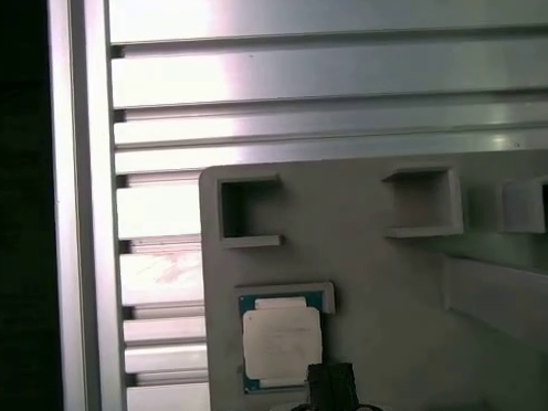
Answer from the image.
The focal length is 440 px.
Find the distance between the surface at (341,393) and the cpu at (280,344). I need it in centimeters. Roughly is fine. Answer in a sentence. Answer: The cpu at (280,344) lies at a distance from the surface at (341,393) of about 12 centimeters.
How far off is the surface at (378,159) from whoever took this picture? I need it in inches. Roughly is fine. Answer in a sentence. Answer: In camera coordinates, the surface at (378,159) has a depth of 10 inches.
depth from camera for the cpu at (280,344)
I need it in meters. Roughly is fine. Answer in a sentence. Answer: The camera sees the cpu at (280,344) at a depth of 0.24 meters.
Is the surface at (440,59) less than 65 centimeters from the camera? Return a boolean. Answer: true
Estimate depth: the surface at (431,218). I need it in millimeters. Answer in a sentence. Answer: The range from the camera to the surface at (431,218) is 249 millimeters.
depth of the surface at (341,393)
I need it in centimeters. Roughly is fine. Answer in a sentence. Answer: From the viewpoint of this photo, the surface at (341,393) is 13 centimeters away.
